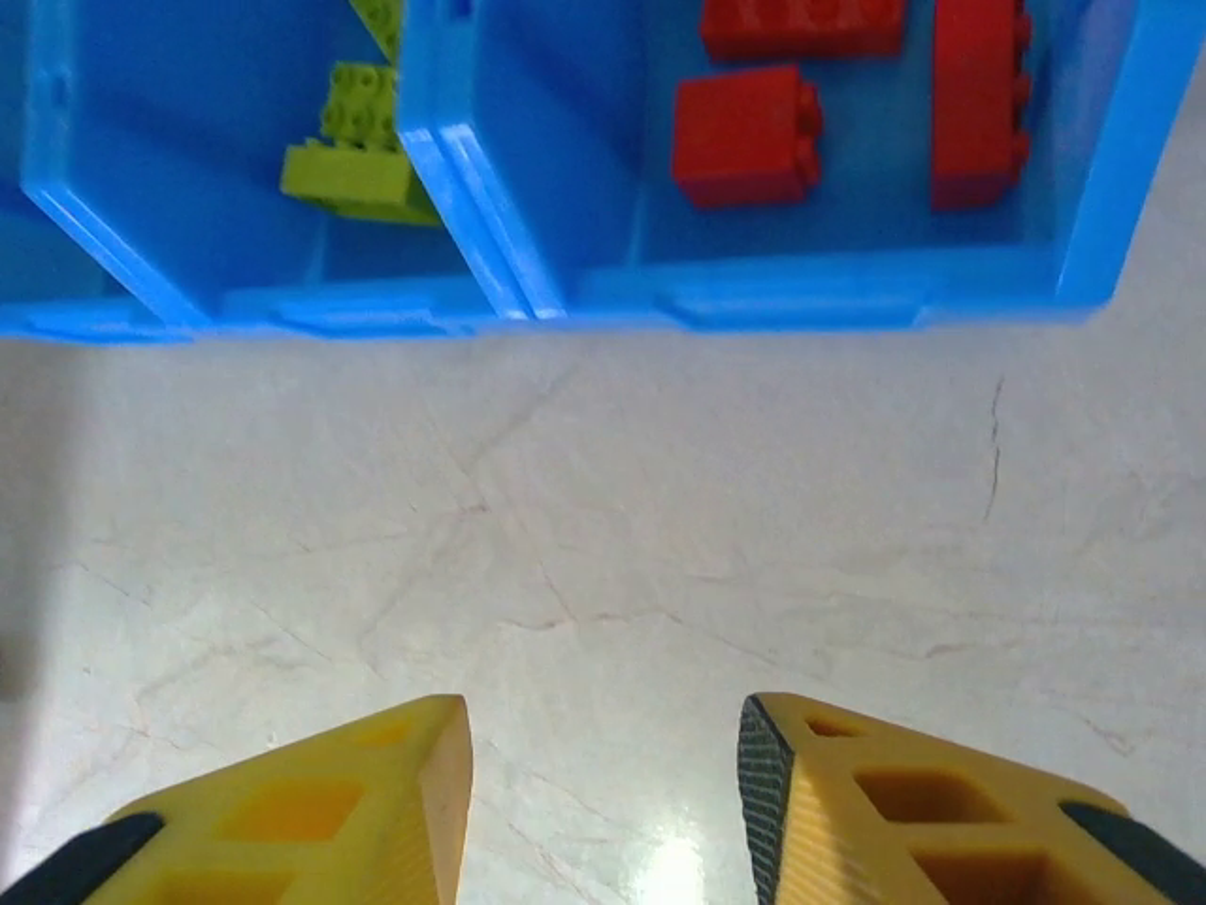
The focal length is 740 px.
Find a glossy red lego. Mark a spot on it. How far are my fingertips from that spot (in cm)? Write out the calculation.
Where the fingertips would meet: at (606, 734), depth ≈ 9.3 cm
Glossy red lego: at (739, 29), depth ≈ 24.1 cm
Forward = object depth - fingertip depth = 24.1 - 9.3 = 14.8 cm
Right of the fingertips ≈ 4.6 cm
Down from the fingertips ≈ -17.5 cm
Distance = √(forward² + right² + down²) = √(14.8² + 4.6² + (-17.5)²) = 23.4 cm
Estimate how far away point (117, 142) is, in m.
0.247
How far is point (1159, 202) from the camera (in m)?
0.213
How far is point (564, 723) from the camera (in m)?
0.286
